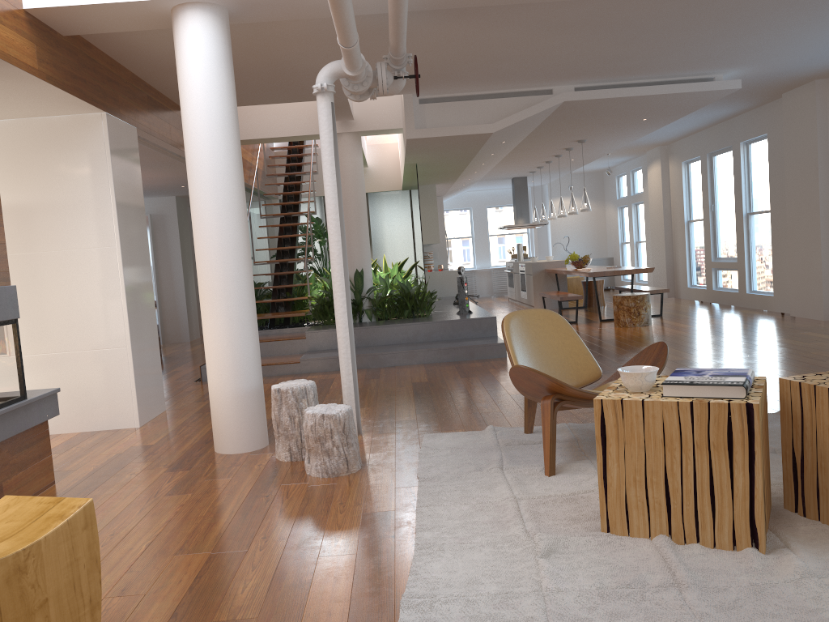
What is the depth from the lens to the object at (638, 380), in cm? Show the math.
Edges: (617, 370), (658, 370)
Real size across the view ≈ 15.6 cm
Apparent size = 658 - 617 = 41 px
Focal length ≈ 720 px
Depth = focal length * real size / apparent size = 720 * 15.6 / 41 = 274.0 cm
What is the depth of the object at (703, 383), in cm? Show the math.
Edges: (662, 383), (753, 383)
Real size across the view ≈ 33.5 cm
Apparent size = 753 - 662 = 91 px
Depth = focal length * real size / apparent size = 720 * 33.5 / 91 = 265.1 cm
